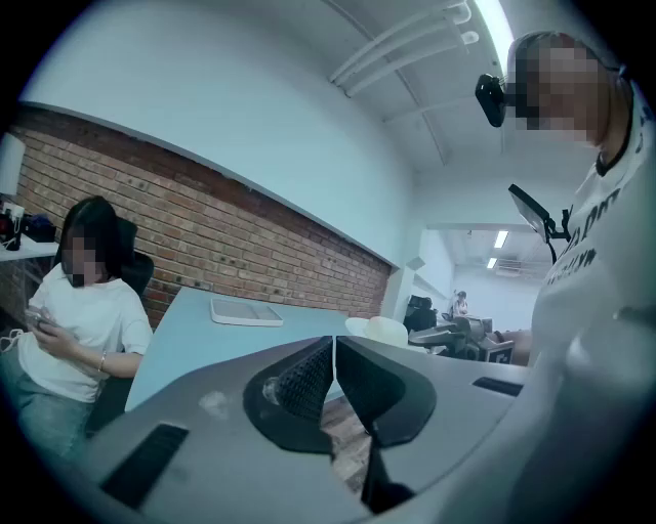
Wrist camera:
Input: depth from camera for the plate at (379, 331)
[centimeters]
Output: ~24.8 cm
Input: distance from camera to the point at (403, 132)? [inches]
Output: ~64.0 in
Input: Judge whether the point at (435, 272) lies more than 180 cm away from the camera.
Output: yes
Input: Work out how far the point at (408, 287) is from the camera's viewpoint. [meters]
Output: ~2.172 m
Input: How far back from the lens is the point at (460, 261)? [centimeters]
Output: ~435.8 cm
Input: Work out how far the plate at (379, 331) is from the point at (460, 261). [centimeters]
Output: ~597.2 cm
